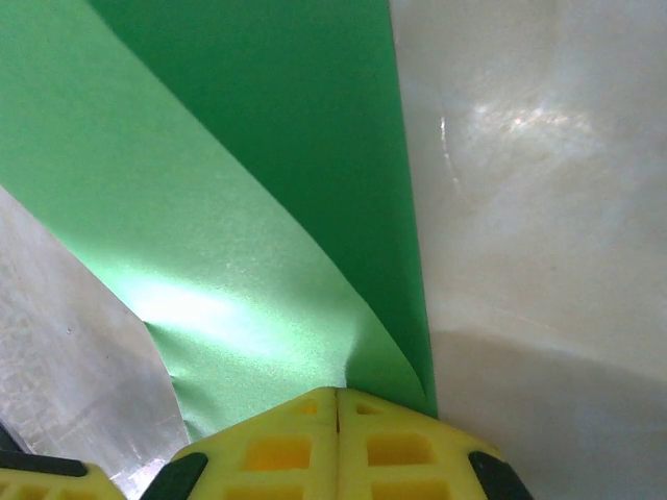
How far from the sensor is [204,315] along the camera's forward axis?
4.27 inches

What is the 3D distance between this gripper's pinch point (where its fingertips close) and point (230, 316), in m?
0.034

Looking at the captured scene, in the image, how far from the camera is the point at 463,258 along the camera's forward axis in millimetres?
66

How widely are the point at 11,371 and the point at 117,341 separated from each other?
0.711 ft

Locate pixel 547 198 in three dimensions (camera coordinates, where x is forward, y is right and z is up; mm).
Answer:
(56, 29, 8)

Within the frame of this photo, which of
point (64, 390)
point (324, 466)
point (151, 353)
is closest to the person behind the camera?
point (324, 466)

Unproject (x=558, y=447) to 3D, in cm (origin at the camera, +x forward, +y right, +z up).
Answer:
(6.6, 3.6, -3.1)

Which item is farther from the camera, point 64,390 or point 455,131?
point 64,390

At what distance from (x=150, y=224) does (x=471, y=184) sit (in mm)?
73

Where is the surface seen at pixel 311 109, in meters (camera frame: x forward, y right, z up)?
(0.064, -0.004, 0.023)

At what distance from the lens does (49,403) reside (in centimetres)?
26.2

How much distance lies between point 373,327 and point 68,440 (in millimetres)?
280

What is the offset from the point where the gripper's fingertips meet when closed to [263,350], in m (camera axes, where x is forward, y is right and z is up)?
(0.007, -0.018, 0.012)

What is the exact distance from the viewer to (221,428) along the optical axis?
131mm

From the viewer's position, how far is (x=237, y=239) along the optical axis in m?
0.084

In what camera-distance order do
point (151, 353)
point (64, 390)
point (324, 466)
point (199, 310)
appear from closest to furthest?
point (324, 466) → point (199, 310) → point (151, 353) → point (64, 390)

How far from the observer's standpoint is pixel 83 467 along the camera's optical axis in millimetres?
125

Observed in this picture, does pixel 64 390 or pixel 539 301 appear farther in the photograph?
pixel 64 390

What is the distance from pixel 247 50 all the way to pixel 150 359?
0.408 ft

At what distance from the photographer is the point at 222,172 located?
0.076 meters

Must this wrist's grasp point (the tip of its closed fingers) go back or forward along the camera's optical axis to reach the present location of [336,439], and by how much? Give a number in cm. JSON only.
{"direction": "back", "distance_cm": 2.5}

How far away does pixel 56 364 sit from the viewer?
226 millimetres

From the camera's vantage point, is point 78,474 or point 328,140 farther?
point 78,474

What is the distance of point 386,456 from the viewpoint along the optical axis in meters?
0.072

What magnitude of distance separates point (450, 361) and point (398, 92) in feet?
0.153

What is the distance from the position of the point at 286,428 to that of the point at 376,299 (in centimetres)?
2.8

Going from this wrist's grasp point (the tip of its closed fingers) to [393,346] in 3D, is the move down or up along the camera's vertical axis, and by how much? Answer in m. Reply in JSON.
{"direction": "up", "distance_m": 0.018}
